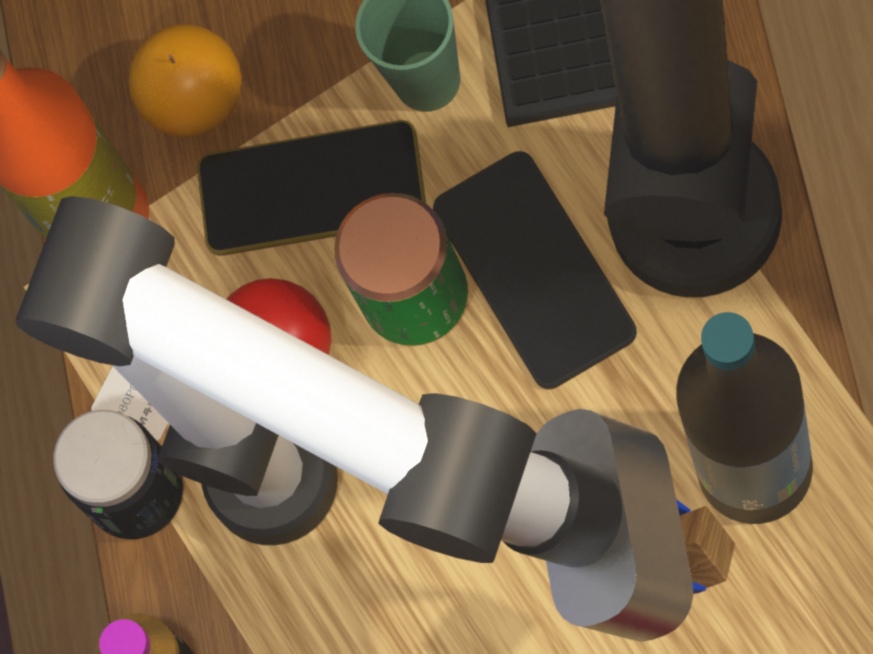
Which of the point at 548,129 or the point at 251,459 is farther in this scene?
the point at 548,129

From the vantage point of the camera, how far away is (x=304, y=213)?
7.320ft

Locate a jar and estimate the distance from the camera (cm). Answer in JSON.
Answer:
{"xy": [116, 474], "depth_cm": 209.7}

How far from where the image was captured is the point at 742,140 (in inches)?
80.42

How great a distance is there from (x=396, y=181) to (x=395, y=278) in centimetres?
14.6

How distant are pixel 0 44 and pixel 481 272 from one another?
37.66 inches

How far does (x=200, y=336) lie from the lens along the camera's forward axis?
1748mm

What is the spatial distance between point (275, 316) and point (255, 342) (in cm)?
39.4

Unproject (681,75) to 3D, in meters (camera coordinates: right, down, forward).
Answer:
(0.140, -0.143, 1.857)

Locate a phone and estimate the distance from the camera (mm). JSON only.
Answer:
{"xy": [535, 270], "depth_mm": 2195}

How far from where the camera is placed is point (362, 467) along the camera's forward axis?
5.729 ft

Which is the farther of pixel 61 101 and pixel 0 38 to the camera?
pixel 0 38

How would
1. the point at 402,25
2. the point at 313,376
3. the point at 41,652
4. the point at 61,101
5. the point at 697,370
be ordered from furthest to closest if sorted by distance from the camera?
1. the point at 41,652
2. the point at 402,25
3. the point at 61,101
4. the point at 697,370
5. the point at 313,376

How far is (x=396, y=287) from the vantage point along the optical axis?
2.097 m

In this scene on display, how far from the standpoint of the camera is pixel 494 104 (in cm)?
224.3

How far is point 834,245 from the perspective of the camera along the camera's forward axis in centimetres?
284.7

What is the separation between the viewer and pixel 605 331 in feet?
7.136

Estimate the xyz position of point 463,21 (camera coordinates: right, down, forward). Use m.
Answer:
(0.019, -0.213, 2.264)

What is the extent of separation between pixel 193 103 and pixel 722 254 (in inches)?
14.73
